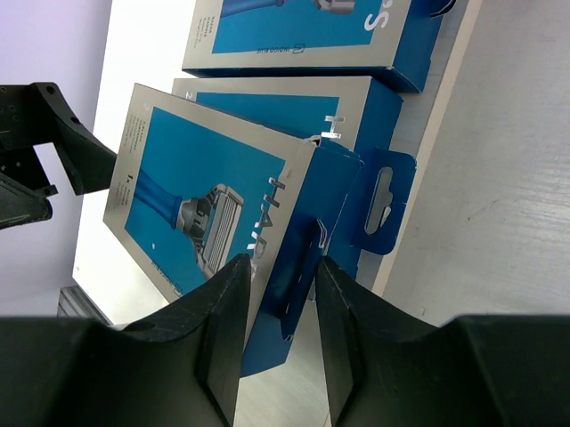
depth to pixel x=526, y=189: 200 mm.
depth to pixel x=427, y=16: 158 mm.
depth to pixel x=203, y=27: 260 mm.
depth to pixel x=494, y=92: 214 mm.
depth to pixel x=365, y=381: 53 mm.
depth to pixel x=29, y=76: 645 mm.
